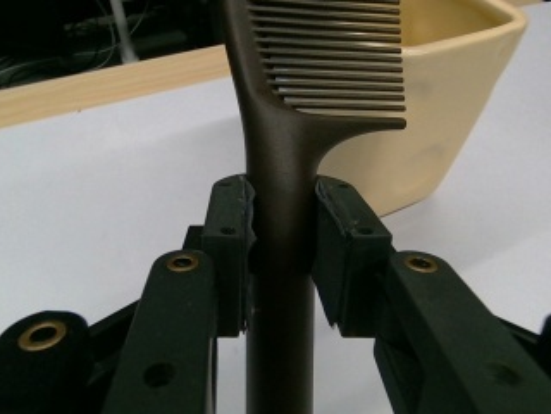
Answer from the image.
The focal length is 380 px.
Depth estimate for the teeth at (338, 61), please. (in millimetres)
105
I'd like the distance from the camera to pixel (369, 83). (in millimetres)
107
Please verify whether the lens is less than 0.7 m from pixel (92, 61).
No
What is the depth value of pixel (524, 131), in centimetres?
29.4
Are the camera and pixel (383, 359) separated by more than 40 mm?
Yes
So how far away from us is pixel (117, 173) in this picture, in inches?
9.8
